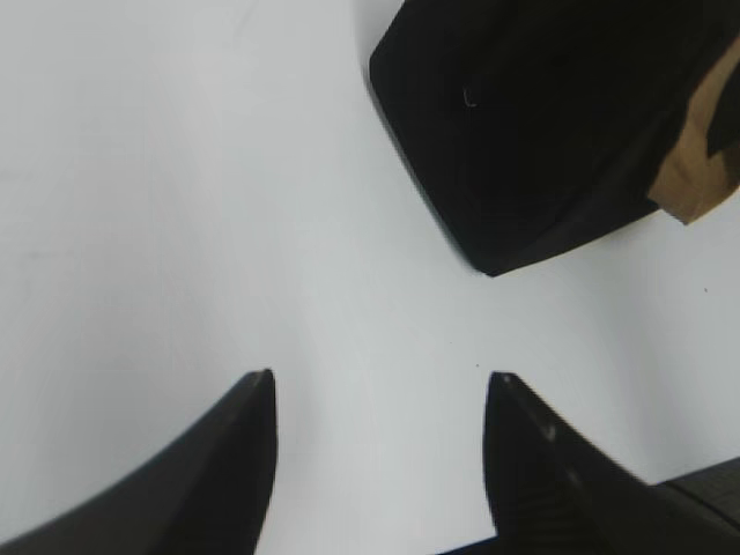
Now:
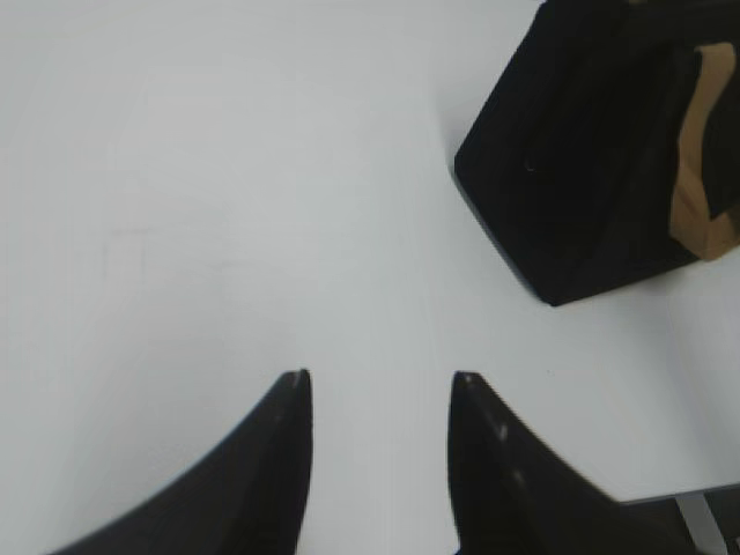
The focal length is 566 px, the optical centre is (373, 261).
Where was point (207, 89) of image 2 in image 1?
out of view
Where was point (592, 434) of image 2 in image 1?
hidden
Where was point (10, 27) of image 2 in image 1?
out of view
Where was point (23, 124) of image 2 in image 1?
out of view
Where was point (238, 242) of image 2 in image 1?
out of view
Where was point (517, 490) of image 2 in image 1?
on the gripper
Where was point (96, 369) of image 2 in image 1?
out of view
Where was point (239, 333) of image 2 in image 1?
[8, 421]
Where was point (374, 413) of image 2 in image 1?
hidden
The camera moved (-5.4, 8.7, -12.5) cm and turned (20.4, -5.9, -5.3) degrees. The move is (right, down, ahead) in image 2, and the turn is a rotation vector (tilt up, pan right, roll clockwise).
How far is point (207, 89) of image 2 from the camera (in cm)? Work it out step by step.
Match in image 1: out of view, so can't triangulate
Depth ≈ 46.9 cm
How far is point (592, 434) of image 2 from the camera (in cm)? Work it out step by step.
Match in image 1: hidden, so can't triangulate
Depth ≈ 32.0 cm
